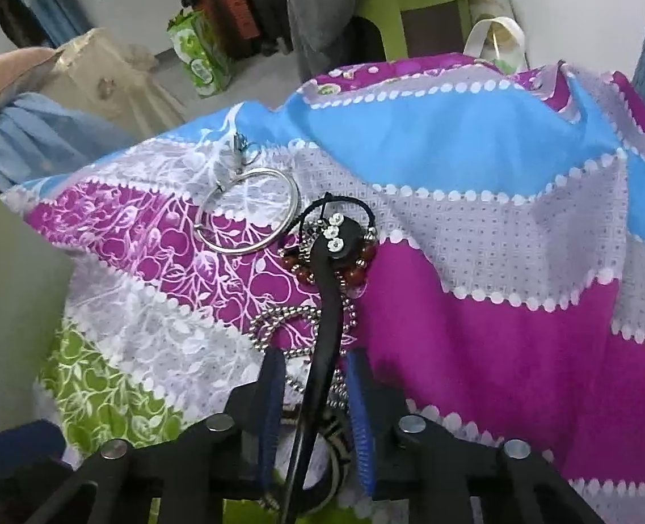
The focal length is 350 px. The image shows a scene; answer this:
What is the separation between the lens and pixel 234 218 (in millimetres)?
205

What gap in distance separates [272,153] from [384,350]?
149 mm

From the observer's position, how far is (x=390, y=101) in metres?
0.20

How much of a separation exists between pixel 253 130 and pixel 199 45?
46.07 inches

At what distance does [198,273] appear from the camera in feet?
0.62

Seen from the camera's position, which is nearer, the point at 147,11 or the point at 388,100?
the point at 388,100

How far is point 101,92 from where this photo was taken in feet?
1.84

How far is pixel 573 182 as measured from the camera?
11.9 centimetres

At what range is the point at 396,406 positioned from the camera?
8.7 cm

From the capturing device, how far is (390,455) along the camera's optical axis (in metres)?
0.07

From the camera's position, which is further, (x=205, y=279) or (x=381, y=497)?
(x=205, y=279)

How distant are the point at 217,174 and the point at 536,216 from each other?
19.6 centimetres

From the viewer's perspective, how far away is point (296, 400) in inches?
5.43

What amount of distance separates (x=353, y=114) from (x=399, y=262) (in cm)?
11.1

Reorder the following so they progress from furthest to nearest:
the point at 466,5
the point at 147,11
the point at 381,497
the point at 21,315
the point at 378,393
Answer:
the point at 147,11, the point at 466,5, the point at 21,315, the point at 378,393, the point at 381,497

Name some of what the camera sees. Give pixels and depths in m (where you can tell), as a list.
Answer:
- striped cloth (511,298): 0.138 m
- long black hair stick (323,342): 0.127 m
- green stool (416,3): 0.425 m
- ball chain (281,318)
- silver key ring (249,218)

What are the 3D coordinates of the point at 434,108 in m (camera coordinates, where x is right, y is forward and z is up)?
(0.064, 0.177, 0.087)

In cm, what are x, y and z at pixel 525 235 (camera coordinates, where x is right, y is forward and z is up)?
(9.8, 14.7, 1.3)
